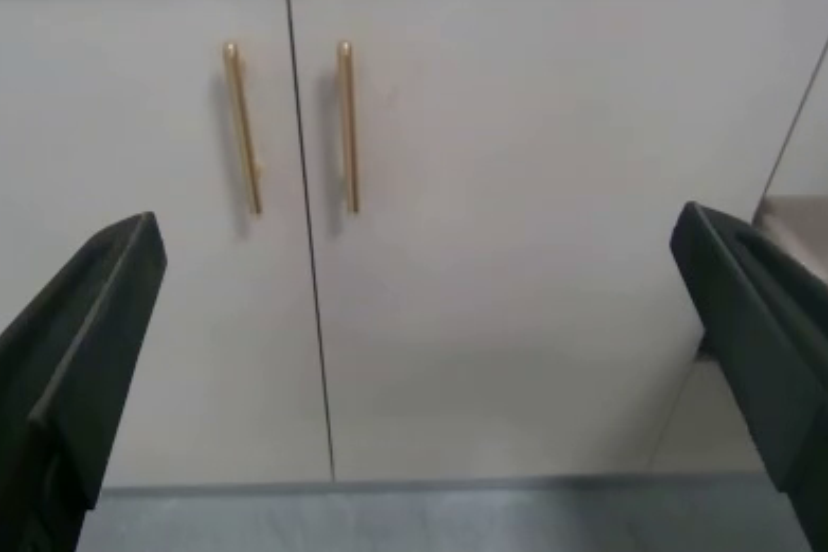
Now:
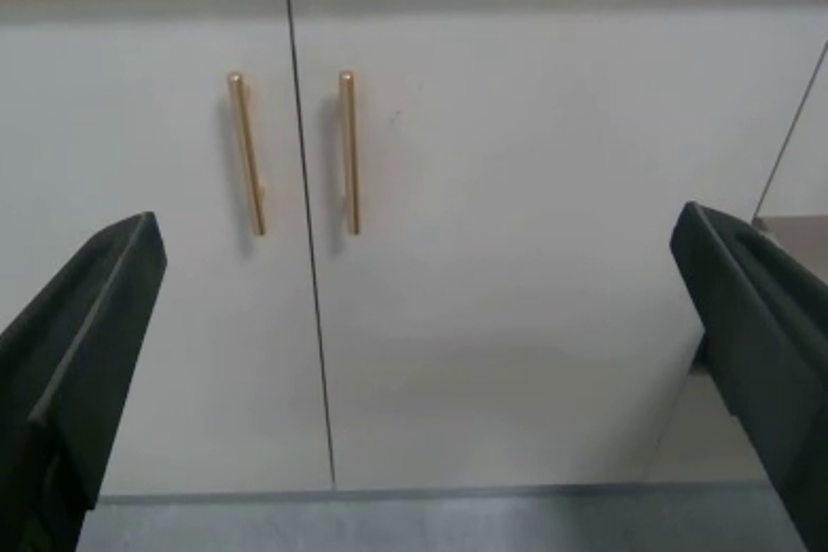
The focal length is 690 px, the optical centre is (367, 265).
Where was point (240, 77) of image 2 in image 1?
[235, 48]
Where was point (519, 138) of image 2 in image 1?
[522, 114]
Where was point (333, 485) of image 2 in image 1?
[333, 477]
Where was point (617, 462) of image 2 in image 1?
[622, 453]
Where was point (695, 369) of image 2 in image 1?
[700, 361]
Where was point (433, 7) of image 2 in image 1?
out of view
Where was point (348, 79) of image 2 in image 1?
[346, 52]
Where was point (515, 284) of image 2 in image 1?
[518, 267]
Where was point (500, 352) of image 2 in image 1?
[503, 338]
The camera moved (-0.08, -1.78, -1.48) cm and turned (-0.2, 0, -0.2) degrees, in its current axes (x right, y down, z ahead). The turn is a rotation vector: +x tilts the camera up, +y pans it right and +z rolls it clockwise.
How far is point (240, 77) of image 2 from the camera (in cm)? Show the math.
Match in image 1: (235, 48)
Lens distortion: small
With the camera's turn undone = (235, 48) rotated by (0.2, 0, 0.2) degrees = (236, 45)
Disparity in y = 45 - 77 = -32 px
Pixels from centre = 45 - 265 = -220 px
Depth = (focal length × move down - pixels from centre × move ahead) / disparity = (690 × (-1.78) - (-220) × (-1.48)) / (-32) = (-1228.2 - 325.6) / (-32) = -1553.8 / (-32) = 48.6 cm
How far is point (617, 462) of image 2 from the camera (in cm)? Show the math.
Match in image 1: (622, 453)
Lens distortion: small
With the camera's turn undone = (622, 453) rotated by (0.2, 0, 0.2) degrees = (621, 451)
Disparity in y = 451 - 462 = -11 px
Pixels from centre = 451 - 265 = 186 px
Depth = (focal length × move down - pixels from centre × move ahead) / disparity = (690 × (-1.78) - 186 × (-1.48)) / (-11) = (-1228.2 - (-275.28)) / (-11) = -952.92 / (-11) = 86.6 cm
